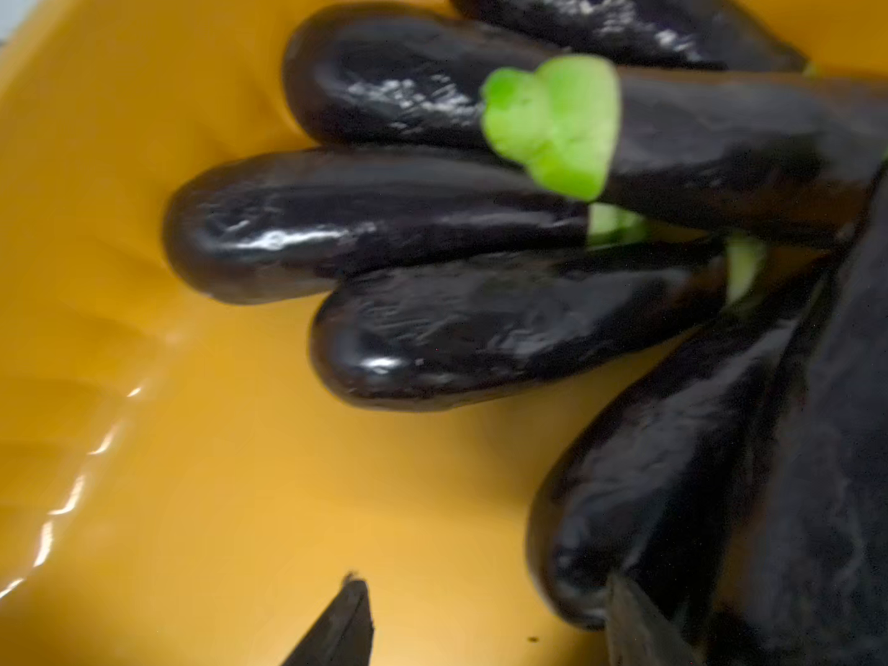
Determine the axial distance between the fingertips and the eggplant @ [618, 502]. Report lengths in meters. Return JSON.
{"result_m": 0.018}
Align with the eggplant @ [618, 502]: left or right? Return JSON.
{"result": "right"}
